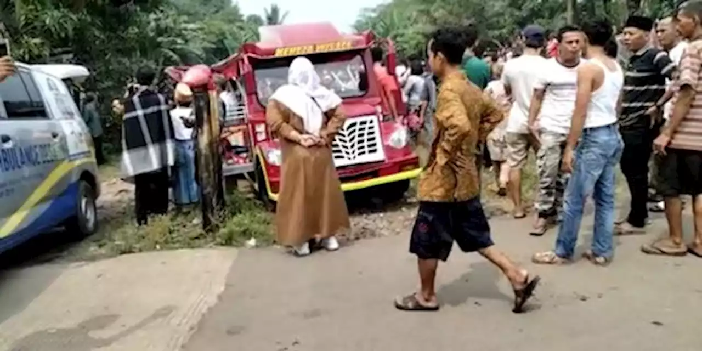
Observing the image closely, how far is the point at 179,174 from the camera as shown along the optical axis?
9305mm

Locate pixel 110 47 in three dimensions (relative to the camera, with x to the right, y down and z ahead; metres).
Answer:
(-5.76, -3.06, 20.70)

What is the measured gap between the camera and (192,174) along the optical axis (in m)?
9.41

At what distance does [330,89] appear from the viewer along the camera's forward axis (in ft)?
32.9

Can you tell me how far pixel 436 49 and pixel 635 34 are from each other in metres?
2.34

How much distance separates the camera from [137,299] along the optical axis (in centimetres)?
626

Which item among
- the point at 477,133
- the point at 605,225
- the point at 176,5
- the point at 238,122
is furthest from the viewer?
the point at 176,5

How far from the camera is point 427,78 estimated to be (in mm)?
13789

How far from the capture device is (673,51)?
28.4ft

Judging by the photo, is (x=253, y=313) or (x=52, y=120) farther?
(x=52, y=120)

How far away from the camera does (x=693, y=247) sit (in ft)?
21.6

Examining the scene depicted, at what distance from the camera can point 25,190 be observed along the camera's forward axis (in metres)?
7.06

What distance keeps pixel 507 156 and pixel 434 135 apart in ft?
10.9

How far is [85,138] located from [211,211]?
5.92 ft

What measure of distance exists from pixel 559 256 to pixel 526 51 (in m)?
2.58

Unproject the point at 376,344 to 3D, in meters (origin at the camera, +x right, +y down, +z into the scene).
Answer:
(0.15, 0.97, 4.96)

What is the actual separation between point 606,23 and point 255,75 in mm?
4752

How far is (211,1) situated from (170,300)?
62751 millimetres

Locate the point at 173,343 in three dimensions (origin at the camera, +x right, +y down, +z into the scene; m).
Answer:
(-1.06, 1.00, 5.18)

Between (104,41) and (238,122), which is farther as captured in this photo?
(104,41)

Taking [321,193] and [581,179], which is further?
[321,193]

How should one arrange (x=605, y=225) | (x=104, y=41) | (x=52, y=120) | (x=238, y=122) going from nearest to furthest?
(x=605, y=225) < (x=52, y=120) < (x=238, y=122) < (x=104, y=41)

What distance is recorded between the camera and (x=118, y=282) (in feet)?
22.3
